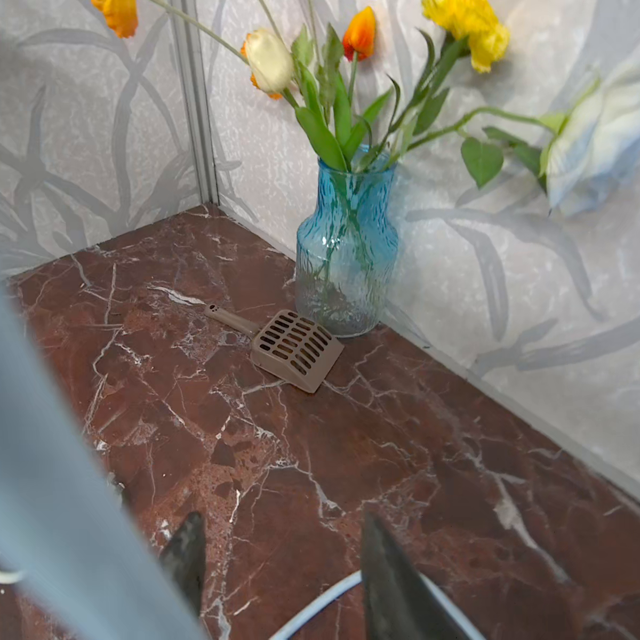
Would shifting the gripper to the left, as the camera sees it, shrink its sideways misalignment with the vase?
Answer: no
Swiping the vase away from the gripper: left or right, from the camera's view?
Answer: right
